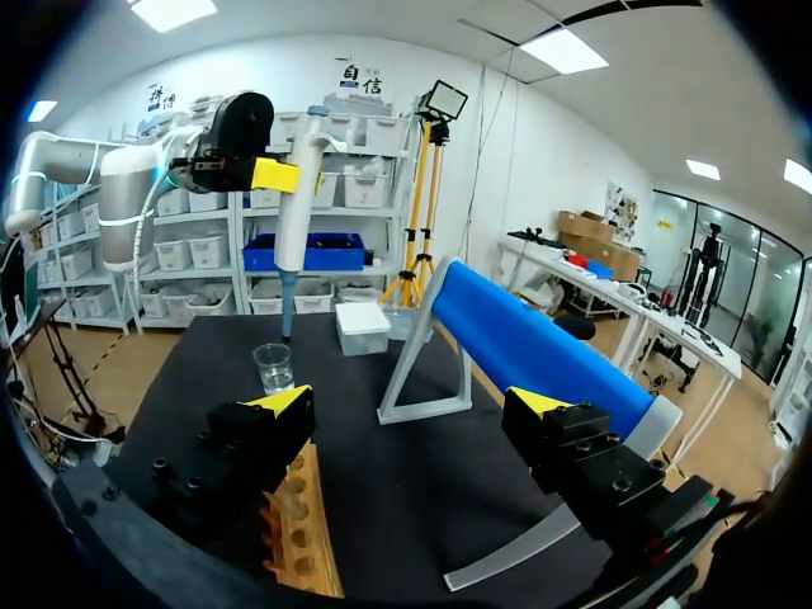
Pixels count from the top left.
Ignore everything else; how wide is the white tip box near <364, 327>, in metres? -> 0.111
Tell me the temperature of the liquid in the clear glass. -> Can't tell from a photo.
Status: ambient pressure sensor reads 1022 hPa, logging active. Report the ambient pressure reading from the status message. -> The ambient pressure reading is 1022 hPa.
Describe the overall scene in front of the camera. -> A robot arm on the left holds a pipette over a clear container on a black table, with a blue and grey stand and a wooden rack with holes nearby. Behind the table are shelves filled with storage bins and a work light on a yellow tripod. To the right are a long white table, cardboard boxes and glass partitions.
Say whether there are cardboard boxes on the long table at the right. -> Yes, there are.
